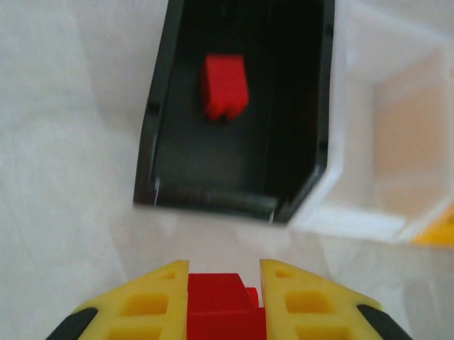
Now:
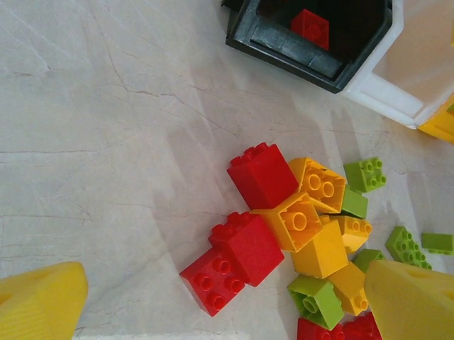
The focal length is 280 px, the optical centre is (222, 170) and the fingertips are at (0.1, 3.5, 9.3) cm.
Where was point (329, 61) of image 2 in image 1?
[262, 202]
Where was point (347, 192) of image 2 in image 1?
out of view
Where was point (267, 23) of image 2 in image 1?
[171, 182]
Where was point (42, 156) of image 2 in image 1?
out of view
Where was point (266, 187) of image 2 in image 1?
out of view
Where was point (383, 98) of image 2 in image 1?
[346, 224]
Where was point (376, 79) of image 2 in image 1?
[330, 210]
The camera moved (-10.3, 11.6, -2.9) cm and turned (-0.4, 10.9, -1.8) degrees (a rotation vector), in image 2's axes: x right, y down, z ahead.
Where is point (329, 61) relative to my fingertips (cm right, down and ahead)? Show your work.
In image 1: (262, 202)
Lens distortion: small
Without the rotation = (262, 202) rotated by (0.4, -10.9, 1.8) degrees = (207, 200)
Shift in y = 200 − 61 = 139 px
Pixels from centre = 200 − 170 = 30 px
Depth = (focal length × move down − pixels from centre × move ahead) ÷ shift = (280 × 11.6 − 30 × (-2.9)) ÷ 139 = (3248 − (-87)) ÷ 139 = 3335 ÷ 139 = 24.0 cm
Right of the camera ≈ 9.3 cm
Down from the camera ≈ -9.5 cm
From the fingertips = (right, down, depth) − fingertips = (9.3, -9.5, 24.0) − (0.1, 3.5, 9.3) = (9.2, -13.0, 14.7) cm
Would the fingertips close on that exact spot? no
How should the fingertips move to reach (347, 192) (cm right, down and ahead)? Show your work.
In image 1: out of view, so can't triangulate
Depth ≈ 23.9 cm
Right of the camera ≈ 10.8 cm
Down from the camera ≈ 1.8 cm
From the fingertips = (right, down, depth) − fingertips = (10.8, 1.8, 23.9) − (0.1, 3.5, 9.3) = (10.7, -1.7, 14.6) cm
Would the fingertips close on that exact spot? no
